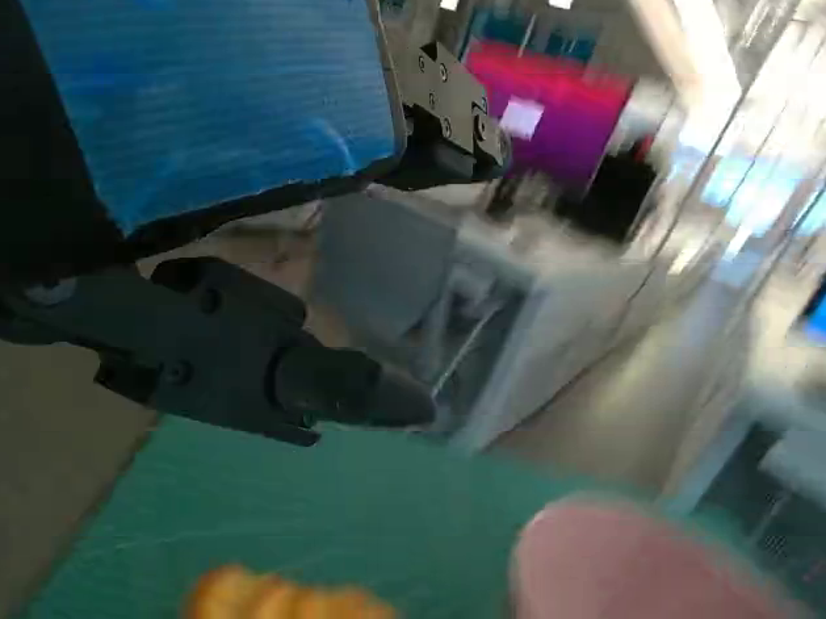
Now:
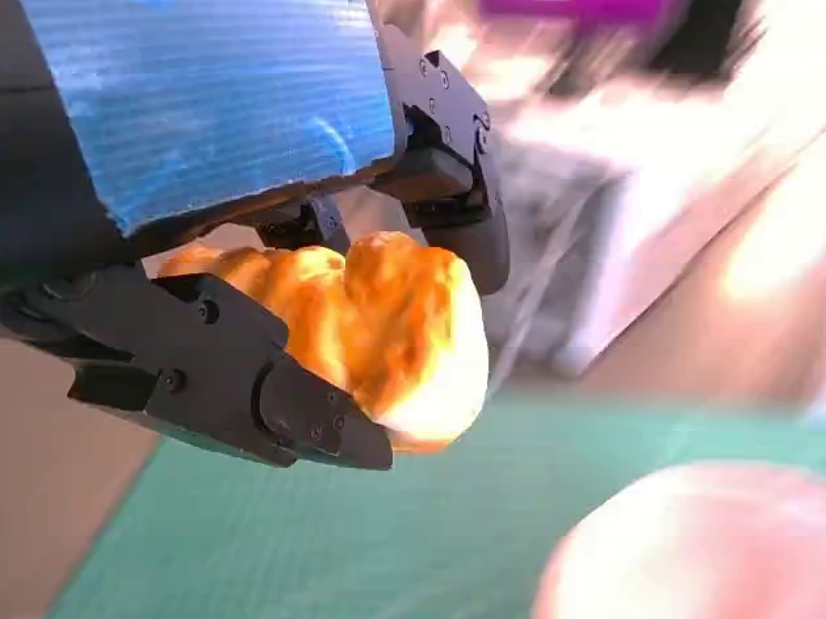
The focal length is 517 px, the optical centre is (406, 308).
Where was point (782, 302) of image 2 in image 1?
[638, 426]
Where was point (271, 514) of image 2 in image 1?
[261, 491]
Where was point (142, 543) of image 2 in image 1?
[152, 493]
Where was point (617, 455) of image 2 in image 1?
[528, 500]
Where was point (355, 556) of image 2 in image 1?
[331, 535]
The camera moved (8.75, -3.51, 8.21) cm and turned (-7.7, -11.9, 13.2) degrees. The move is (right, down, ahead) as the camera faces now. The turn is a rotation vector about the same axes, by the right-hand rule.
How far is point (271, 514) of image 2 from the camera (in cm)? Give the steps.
Match in image 1: (261, 491)
Lens distortion: small
Without the rotation = (261, 491) rotated by (7.7, 11.9, -13.2) degrees = (409, 427)
Shift in x = 409 - 271 = 138 px
Pixels from centre = 409 - 406 = 3 px
Depth = (focal length * move right - pixels from centre * move ahead) / shift = (517 * 8.75 - 3 * 8.21) / 138 = (4523.75 - 24.63) / 138 = 4499.12 / 138 = 32.6 cm
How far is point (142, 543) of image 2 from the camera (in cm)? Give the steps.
Match in image 1: (152, 493)
Lens distortion: small
Without the rotation = (152, 493) rotated by (7.7, 11.9, -13.2) degrees = (316, 444)
Shift in x = 316 - 142 = 174 px
Pixels from centre = 316 - 406 = -90 px
Depth = (focal length * move right - pixels from centre * move ahead) / shift = (517 * 8.75 - (-90) * 8.21) / 174 = (4523.75 - (-738.9)) / 174 = 5262.65 / 174 = 30.2 cm
